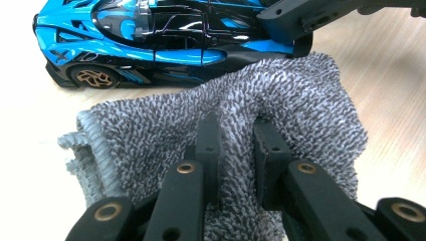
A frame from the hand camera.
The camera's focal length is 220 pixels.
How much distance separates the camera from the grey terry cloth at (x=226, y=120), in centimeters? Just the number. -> 8.3
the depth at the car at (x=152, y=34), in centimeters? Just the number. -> 11.2
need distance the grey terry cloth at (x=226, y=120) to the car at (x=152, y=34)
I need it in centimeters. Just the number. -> 6.5
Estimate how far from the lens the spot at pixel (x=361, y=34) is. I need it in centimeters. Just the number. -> 18.2
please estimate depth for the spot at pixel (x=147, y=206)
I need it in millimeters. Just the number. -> 65
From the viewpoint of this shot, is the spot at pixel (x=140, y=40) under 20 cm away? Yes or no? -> yes
